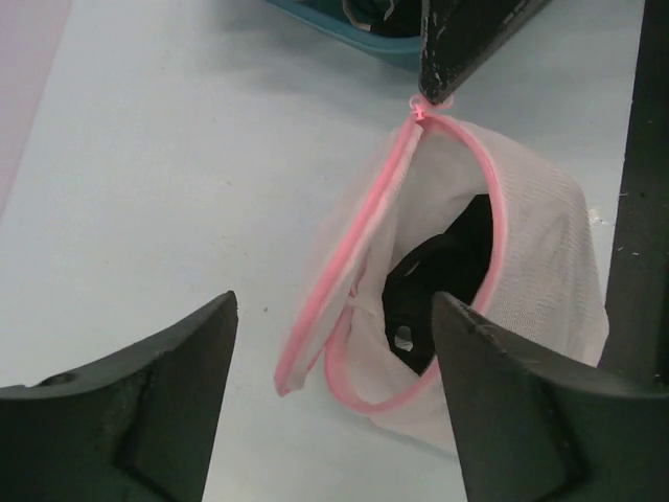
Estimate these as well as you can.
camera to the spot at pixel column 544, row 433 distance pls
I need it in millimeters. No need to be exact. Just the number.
69

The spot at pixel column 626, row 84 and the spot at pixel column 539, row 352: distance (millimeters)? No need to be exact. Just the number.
281

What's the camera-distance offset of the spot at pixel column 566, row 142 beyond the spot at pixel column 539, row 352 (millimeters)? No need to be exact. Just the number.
196

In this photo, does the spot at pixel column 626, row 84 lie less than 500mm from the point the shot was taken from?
yep

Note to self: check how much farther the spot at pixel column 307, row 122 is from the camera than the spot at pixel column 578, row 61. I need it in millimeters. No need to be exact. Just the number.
84

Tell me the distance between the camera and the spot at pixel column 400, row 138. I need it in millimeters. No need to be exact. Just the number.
189

